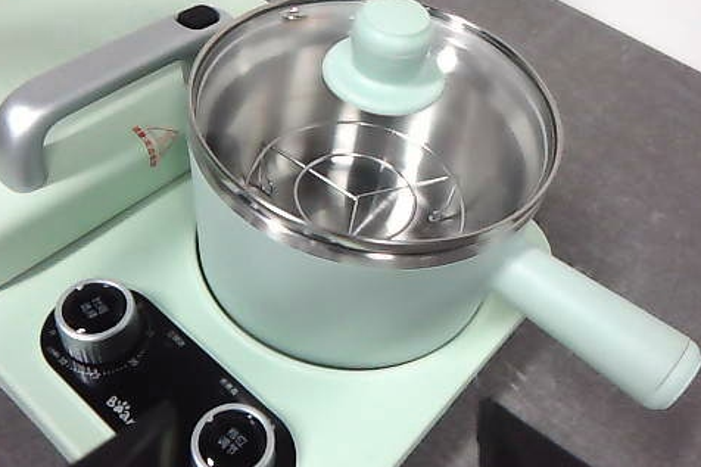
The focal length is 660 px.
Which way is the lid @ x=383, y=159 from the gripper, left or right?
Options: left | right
right
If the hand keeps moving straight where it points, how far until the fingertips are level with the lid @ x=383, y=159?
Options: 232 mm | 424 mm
232 mm
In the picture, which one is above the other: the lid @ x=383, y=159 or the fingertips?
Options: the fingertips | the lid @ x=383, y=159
the lid @ x=383, y=159
